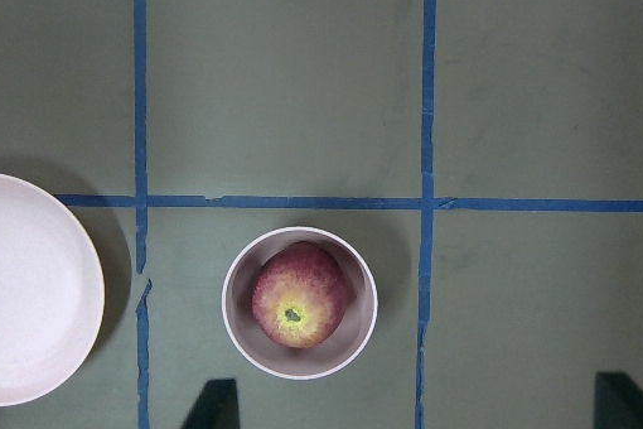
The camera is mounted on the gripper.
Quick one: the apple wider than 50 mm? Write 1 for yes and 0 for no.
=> 1
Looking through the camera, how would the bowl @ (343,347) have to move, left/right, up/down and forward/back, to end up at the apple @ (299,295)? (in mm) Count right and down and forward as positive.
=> (-31, -50, -42)
